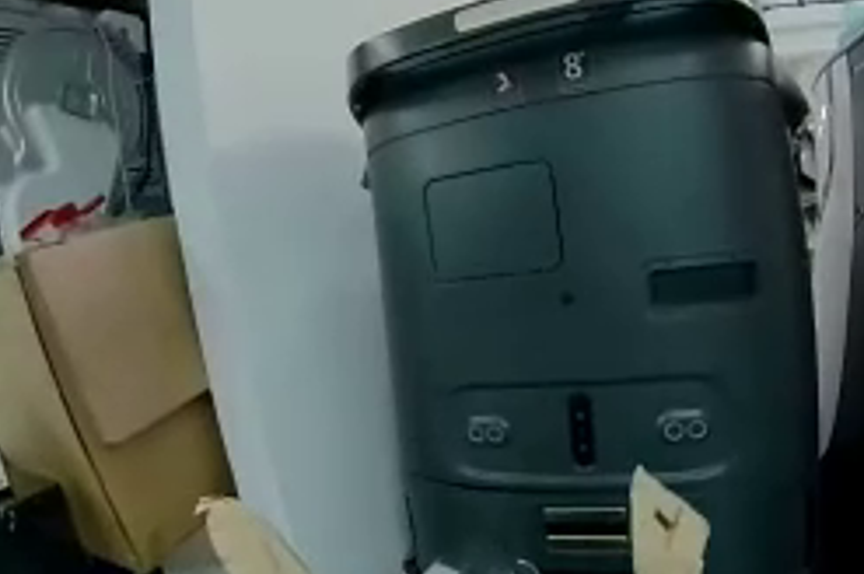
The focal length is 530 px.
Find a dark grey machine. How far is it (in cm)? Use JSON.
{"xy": [589, 309], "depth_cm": 56.2}
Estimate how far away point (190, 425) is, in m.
0.725
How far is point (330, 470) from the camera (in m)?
0.828
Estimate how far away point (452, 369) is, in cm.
64.7
